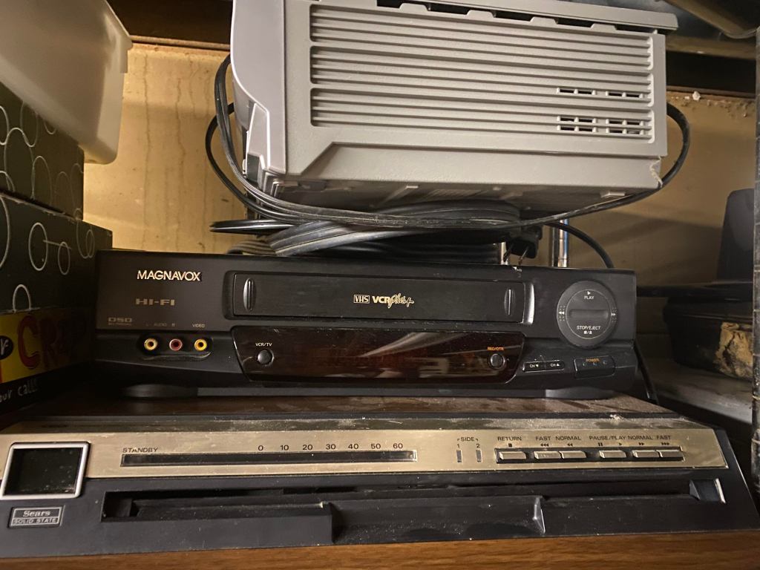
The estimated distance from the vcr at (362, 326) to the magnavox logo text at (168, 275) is 14 cm.
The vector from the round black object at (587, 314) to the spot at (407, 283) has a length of 13 cm.
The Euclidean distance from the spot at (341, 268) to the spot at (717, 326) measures 39 cm.
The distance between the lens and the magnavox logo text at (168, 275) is 47 cm.
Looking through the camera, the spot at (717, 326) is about 67 cm away.
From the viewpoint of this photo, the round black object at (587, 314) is 51 cm away.
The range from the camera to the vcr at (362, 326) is 49 cm.
